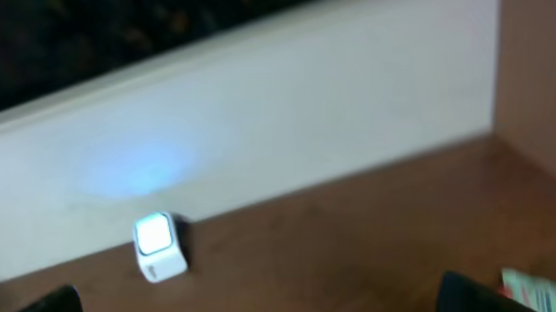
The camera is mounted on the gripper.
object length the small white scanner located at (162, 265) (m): 0.14
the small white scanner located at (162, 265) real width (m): 0.09
